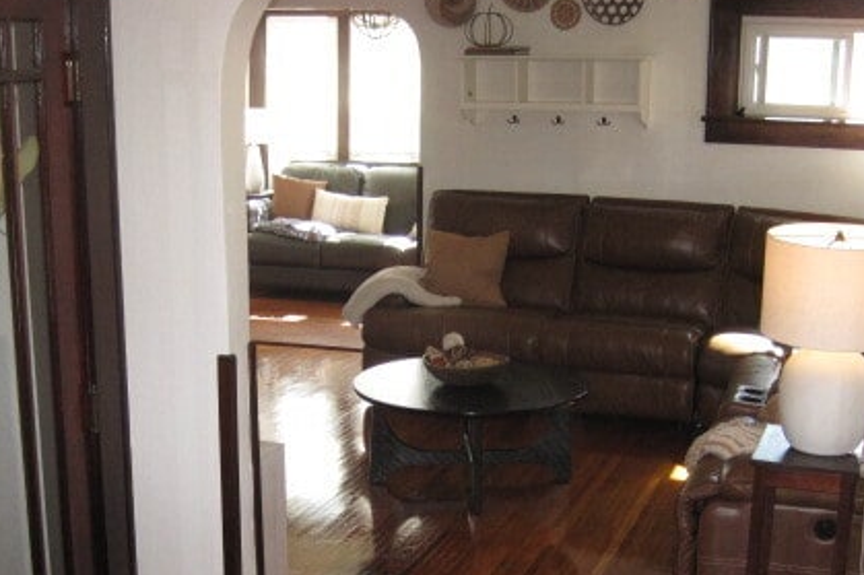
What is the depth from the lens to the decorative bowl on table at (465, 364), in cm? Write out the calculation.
Edges: (422, 360), (509, 365)
True span across the view ≈ 36.0 cm
Apparent span = sqrt((509 - 422)^2 + (365 - 360)^2) = 87 px
Focal length ≈ 1380 px
Depth = focal length * true span / apparent span = 1380 * 36.0 / 87 = 571.0 cm
